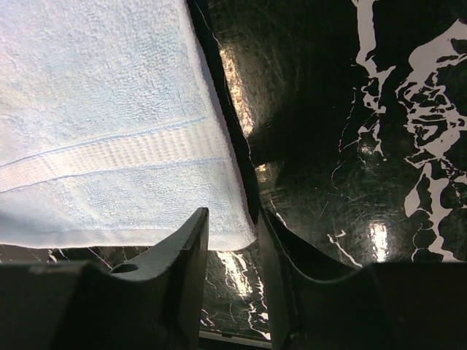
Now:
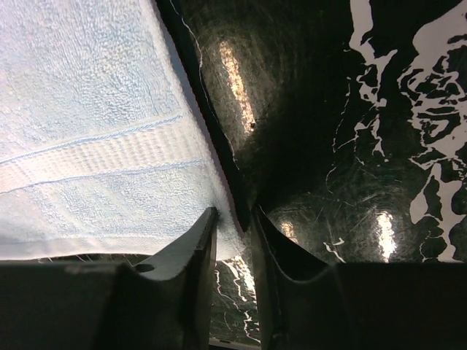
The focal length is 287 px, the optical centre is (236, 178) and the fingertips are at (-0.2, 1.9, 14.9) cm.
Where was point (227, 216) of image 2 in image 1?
[240, 210]
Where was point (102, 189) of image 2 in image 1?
[125, 182]
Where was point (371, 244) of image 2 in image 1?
[370, 236]
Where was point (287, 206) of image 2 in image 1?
[296, 200]
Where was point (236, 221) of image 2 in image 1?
[247, 214]
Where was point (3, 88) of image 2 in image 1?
[41, 88]
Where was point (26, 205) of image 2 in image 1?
[47, 197]
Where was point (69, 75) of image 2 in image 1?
[108, 78]
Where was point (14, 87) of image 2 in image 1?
[53, 88]
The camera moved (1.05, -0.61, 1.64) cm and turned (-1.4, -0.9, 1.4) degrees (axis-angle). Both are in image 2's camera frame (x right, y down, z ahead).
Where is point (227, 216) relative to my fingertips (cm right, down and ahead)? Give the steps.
Match in image 1: (240, 210)
Lens distortion: small
Corrected for the turn = (240, 210) rotated by (1.4, 0.9, -1.4) degrees = (245, 203)
Disparity in x = 245 - 227 = 18 px
Pixels from centre = 245 - 236 = 9 px
Depth = (focal length * move right - pixels from centre * move ahead) / disparity = (287 * 1.05 - 9 * 1.64) / 18 = (301.35 - 14.76) / 18 = 286.59 / 18 = 15.9 cm
Right of the camera = (x - centre x) * depth / focal length = (227 - 236) * 15.9 / 287 = -0.5 cm
Down from the camera = (y - centre y) * depth / focal length = (216 - 178) * 15.9 / 287 = 2.1 cm
From the fingertips = (right, down, depth) - fingertips = (-0.5, 2.1, 15.9) - (-0.2, 1.9, 14.9) = (-0.3, 0.2, 1.0) cm
Is that point where the fingertips would close? yes
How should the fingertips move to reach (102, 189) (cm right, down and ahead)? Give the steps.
Match in image 1: (125, 182)
Lens distortion: small
Corrected for the turn = (125, 182) rotated by (1.4, 0.9, -1.4) degrees = (130, 178)
Disparity in x = 130 - 102 = 28 px
Pixels from centre = 130 - 236 = -106 px
Depth = (focal length * move right - pixels from centre * move ahead) / disparity = (287 * 1.05 - (-106) * 1.64) / 28 = (301.35 - (-173.84)) / 28 = 475.19 / 28 = 17.0 cm
Right of the camera = (x - centre x) * depth / focal length = (102 - 236) * 17.0 / 287 = -7.9 cm
Down from the camera = (y - centre y) * depth / focal length = (189 - 178) * 17.0 / 287 = 0.7 cm
From the fingertips = (right, down, depth) - fingertips = (-7.9, 0.7, 17.0) - (-0.2, 1.9, 14.9) = (-7.7, -1.2, 2.1) cm
Is that point where the fingertips would close? no
